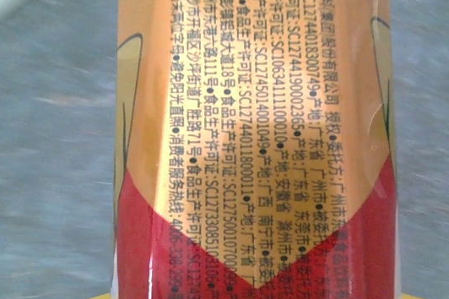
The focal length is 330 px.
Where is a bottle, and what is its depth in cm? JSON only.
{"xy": [254, 183], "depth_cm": 5.7}
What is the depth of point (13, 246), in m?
0.250
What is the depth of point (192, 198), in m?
0.057
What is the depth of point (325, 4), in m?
0.063
